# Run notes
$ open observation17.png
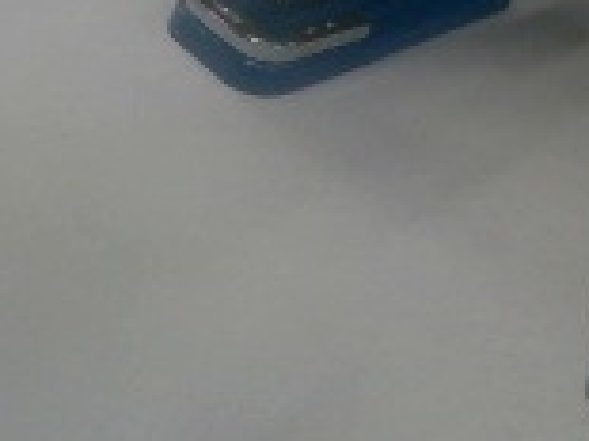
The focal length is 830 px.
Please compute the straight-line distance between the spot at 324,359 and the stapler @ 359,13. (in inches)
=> 5.5 in
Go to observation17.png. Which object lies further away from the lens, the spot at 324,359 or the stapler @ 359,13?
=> the stapler @ 359,13
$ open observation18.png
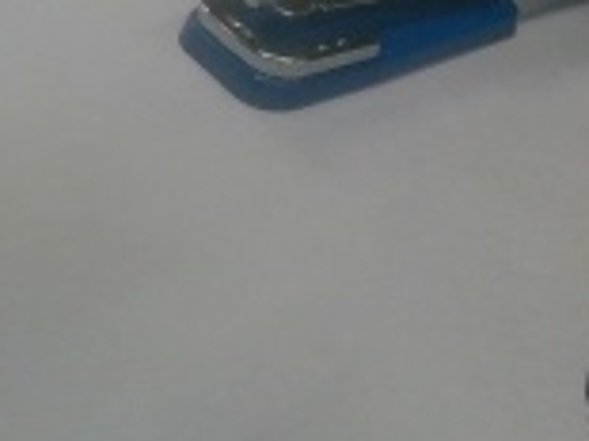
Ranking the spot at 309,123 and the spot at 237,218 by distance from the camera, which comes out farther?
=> the spot at 309,123
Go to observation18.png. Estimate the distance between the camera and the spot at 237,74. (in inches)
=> 10.7 in
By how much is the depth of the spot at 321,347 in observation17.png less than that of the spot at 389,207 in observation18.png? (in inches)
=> 1.9 in
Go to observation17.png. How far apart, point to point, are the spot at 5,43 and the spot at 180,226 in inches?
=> 4.0 in
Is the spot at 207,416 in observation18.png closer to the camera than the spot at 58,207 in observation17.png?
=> yes
